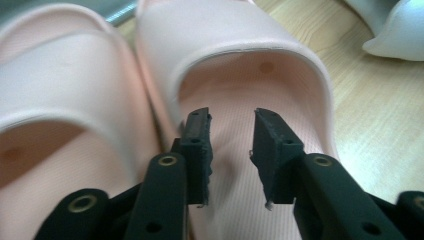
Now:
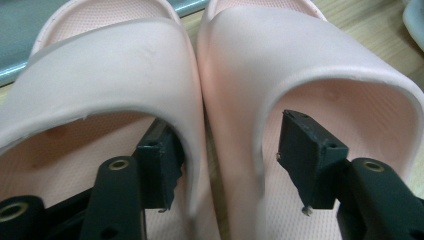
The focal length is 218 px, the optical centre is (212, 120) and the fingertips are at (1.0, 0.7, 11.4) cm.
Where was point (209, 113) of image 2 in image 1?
[156, 111]
